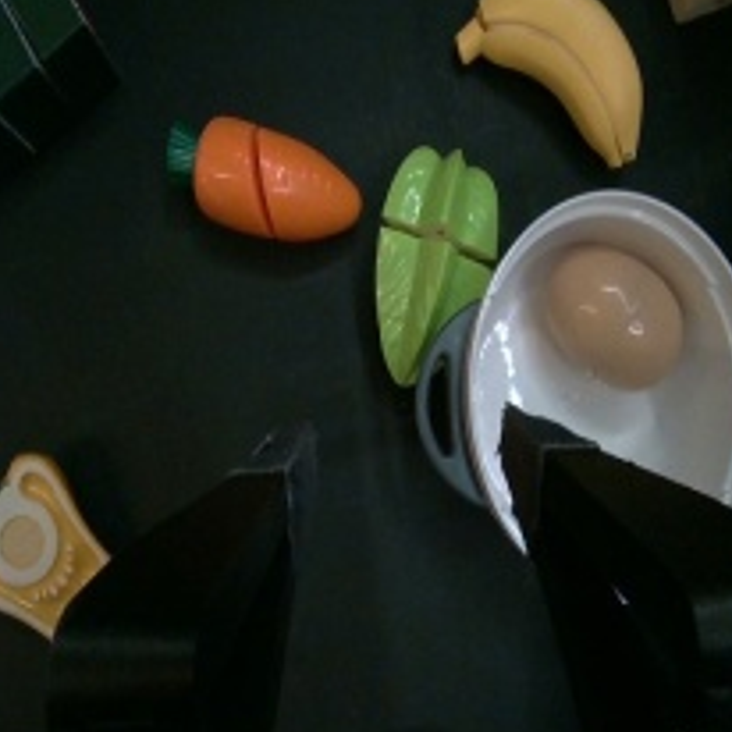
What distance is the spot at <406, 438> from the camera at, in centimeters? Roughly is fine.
I'd estimate 26 cm.
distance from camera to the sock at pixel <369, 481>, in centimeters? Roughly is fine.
The camera can't see the sock from here.
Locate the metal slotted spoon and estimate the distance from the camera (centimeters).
I'd need a view that shows the metal slotted spoon, and this one doesn't.
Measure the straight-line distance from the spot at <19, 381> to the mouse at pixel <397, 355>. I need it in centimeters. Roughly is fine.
I can't tell, because I don't see any mouse.
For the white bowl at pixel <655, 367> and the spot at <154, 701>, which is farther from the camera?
Looks like the white bowl at pixel <655, 367>.
